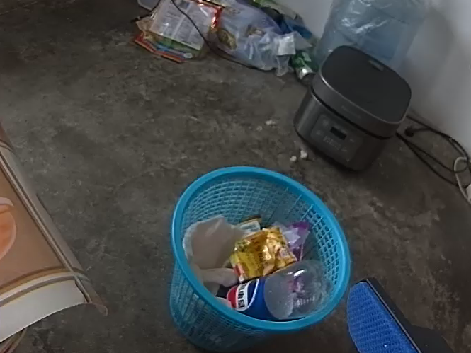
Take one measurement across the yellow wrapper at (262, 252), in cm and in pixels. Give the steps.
Real span ≈ 8.1 cm
Edges: (233, 266), (286, 241)
Apparent span = √((286 − 233)² + (266 − 241)²) = 59 px
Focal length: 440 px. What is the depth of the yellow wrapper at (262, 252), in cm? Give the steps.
Distance = focal length × real span ÷ apparent span = 440 × 8.1 ÷ 59 = 60.4 cm
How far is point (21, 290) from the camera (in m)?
0.18
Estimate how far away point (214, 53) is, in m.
1.23
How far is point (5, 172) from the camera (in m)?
0.23
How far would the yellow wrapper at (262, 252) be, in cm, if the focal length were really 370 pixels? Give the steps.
Distance = focal length × real span ÷ apparent span = 370 × 8.1 ÷ 59 = 50.8 cm
